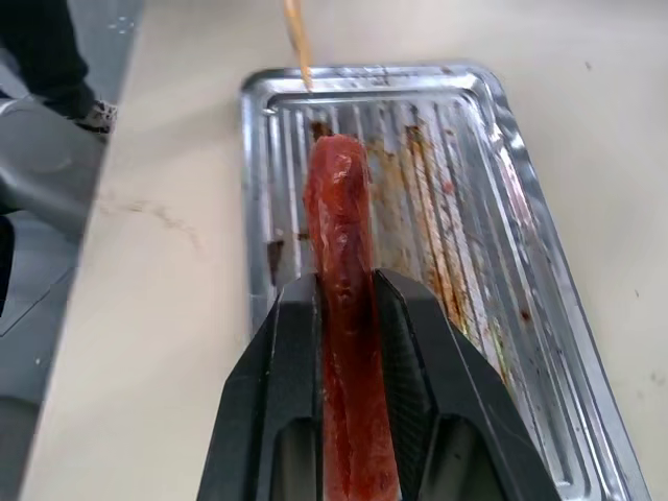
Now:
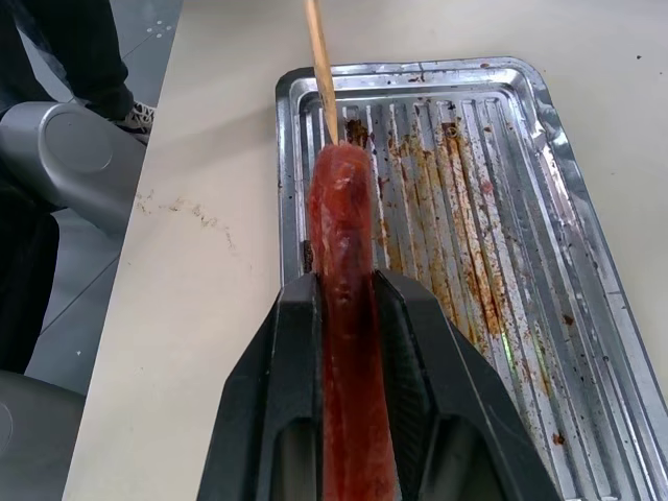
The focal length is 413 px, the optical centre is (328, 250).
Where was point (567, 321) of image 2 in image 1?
[524, 317]
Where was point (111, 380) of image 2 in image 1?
[70, 386]
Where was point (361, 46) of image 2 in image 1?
[326, 49]
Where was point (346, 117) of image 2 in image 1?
[311, 119]
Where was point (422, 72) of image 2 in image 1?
[386, 76]
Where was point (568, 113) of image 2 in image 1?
[522, 117]
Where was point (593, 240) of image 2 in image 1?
[547, 238]
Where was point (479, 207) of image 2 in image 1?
[442, 208]
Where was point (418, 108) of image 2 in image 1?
[382, 110]
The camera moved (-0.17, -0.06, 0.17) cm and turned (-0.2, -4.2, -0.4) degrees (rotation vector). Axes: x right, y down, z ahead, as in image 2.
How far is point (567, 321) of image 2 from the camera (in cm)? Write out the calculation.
Match in image 1: (524, 317)
Lens distortion: small
With the camera's turn undone = (524, 317) rotated by (0.2, 4.2, 0.4) degrees = (562, 320)
Disparity in x = 562 - 567 = -5 px, too small to triangulate
Estimated depth ≈ 17.8 cm
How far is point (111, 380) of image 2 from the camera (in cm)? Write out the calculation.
Match in image 1: (70, 386)
Lens distortion: small
With the camera's turn undone = (70, 386) rotated by (0.2, 4.2, 0.4) degrees = (110, 377)
Disparity in y = 377 - 380 = -3 px, too small to triangulate
Estimated depth ≈ 16.1 cm
